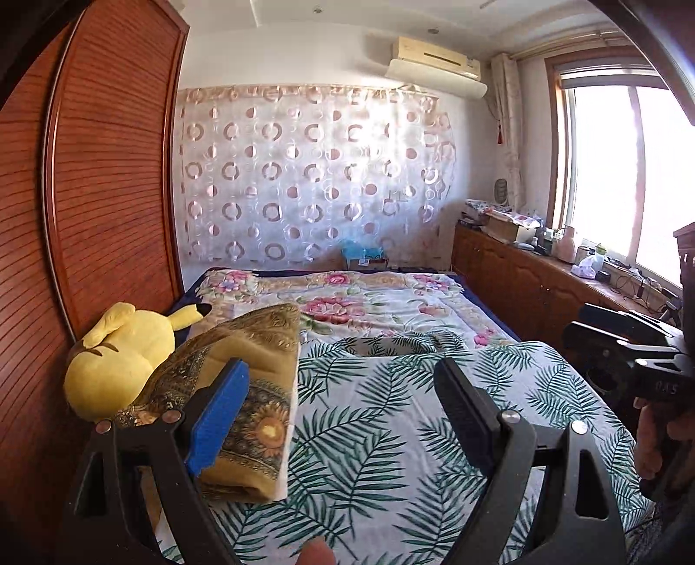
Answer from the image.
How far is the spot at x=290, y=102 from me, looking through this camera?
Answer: ~1.57m.
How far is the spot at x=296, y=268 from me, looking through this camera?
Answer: ~2.08m.
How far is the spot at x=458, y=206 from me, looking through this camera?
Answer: ~2.05m.
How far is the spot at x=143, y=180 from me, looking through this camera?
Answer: ~0.73m.
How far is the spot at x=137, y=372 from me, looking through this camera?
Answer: ~0.44m.
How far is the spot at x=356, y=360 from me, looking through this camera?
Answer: ~0.42m.
